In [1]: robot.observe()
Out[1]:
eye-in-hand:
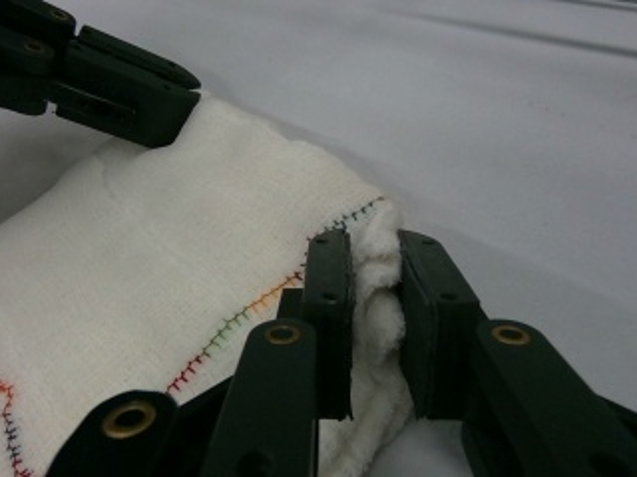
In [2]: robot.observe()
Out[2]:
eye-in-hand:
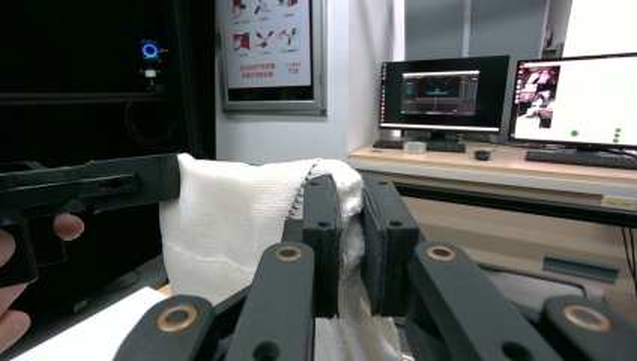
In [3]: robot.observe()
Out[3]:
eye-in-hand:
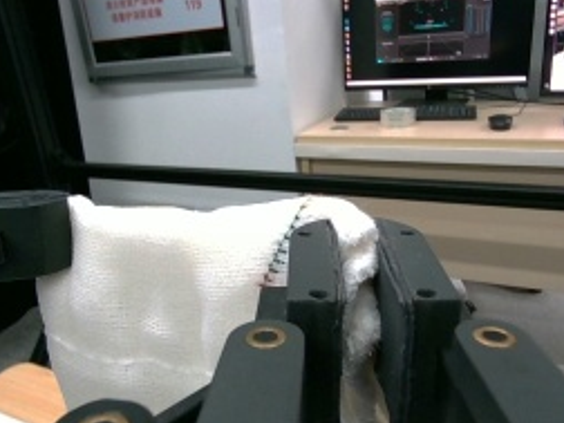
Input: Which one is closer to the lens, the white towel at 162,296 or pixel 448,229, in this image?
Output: white towel at 162,296
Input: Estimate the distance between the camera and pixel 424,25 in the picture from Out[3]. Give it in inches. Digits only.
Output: 62.0
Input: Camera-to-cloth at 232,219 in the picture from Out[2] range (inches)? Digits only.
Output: 6.3
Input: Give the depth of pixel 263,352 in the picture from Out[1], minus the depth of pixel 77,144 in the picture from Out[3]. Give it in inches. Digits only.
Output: -56.7
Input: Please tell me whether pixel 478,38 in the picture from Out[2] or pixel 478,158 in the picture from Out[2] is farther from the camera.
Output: pixel 478,38 in the picture from Out[2]
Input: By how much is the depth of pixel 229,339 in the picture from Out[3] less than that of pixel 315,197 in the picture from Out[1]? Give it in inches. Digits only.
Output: 1.3
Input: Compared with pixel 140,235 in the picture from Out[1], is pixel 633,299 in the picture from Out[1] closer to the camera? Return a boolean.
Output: True
